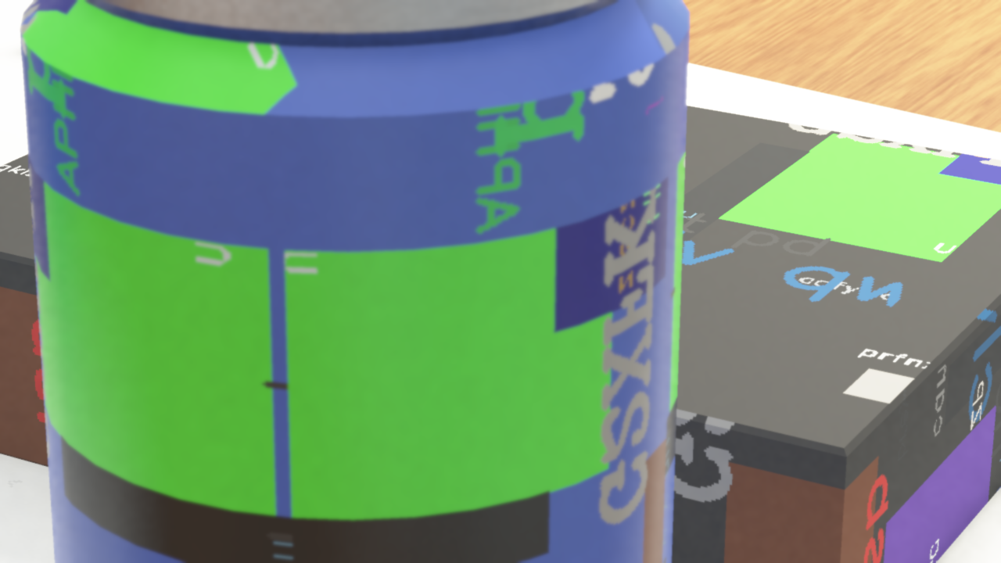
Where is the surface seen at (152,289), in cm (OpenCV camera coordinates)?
(-3.3, 0.1, 24.4)

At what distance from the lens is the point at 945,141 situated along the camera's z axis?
22.82 inches

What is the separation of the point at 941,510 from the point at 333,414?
172mm

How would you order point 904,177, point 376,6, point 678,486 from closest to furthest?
point 376,6, point 678,486, point 904,177

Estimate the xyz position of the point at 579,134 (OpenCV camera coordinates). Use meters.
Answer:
(0.007, -0.014, 0.241)

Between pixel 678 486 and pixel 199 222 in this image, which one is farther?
pixel 678 486

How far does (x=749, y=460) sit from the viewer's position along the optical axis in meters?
0.356

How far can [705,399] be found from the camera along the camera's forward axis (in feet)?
1.192

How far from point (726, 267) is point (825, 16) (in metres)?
0.274

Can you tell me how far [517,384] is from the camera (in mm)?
246

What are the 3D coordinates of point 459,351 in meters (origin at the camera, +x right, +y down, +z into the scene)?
(-0.004, 0.007, 0.242)

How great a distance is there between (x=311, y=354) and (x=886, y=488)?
14.6 centimetres

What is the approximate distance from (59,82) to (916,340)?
0.573ft

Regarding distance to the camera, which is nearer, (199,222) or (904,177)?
(199,222)

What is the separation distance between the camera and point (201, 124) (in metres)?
0.234

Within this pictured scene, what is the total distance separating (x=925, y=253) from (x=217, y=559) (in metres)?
0.193

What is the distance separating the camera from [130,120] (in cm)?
23.8

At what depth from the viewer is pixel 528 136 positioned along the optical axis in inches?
9.34

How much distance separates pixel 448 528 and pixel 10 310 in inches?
7.24

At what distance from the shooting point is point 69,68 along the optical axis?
0.243m

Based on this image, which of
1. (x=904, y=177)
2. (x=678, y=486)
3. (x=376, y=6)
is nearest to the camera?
(x=376, y=6)

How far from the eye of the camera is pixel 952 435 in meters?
0.390
